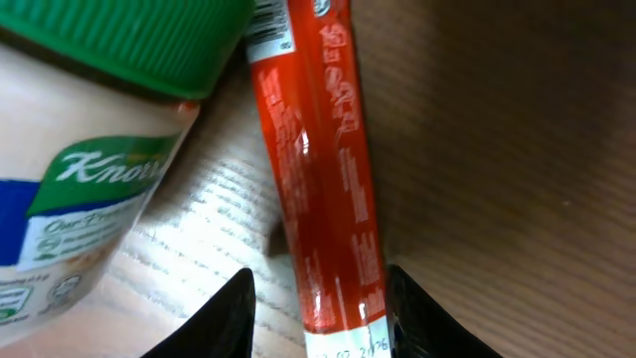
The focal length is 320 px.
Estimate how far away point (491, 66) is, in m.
0.095
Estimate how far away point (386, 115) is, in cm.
9.8
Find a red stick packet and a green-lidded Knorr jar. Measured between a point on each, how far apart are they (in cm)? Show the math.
Red stick packet: pixel (328, 179), depth ≈ 9.2 cm
Green-lidded Knorr jar: pixel (89, 199), depth ≈ 5.4 cm
Offset across the image ≈ 4.2 cm
Depth offset = 9.2 - 5.4 = 3.8 cm
Distance = √(offset across the image² + depth offset²) = √(4.2² + 3.8²) = 5.7 cm
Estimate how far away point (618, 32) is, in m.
0.093
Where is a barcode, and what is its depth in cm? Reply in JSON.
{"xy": [265, 24], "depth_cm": 8.5}
